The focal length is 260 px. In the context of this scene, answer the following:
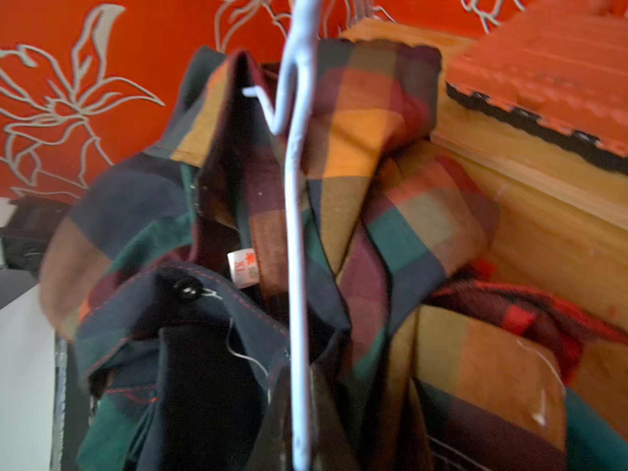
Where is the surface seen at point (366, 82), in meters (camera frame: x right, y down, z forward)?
(0.039, -0.107, 0.197)

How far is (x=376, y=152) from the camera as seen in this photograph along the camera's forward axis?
17.1 cm

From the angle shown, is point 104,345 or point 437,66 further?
point 437,66

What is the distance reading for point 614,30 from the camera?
1.062 feet

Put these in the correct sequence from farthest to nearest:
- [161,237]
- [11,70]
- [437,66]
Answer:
[11,70] → [437,66] → [161,237]

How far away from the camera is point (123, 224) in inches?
7.41

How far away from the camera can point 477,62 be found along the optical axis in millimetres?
357

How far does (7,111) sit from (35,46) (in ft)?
0.317

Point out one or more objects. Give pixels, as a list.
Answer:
- red-and-black shirt [536, 322]
- white wire hanger [296, 244]

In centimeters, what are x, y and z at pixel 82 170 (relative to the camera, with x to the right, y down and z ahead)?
(-41.0, -10.8, 44.5)

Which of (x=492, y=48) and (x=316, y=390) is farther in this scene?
(x=492, y=48)

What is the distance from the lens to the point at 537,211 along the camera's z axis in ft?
0.988

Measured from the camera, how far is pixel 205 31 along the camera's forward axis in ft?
1.515

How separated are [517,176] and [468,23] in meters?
0.394

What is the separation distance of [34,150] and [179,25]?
0.302 m

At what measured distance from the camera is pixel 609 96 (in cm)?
27.4

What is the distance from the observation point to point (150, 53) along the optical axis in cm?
42.1

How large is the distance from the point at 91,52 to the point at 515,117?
0.598m
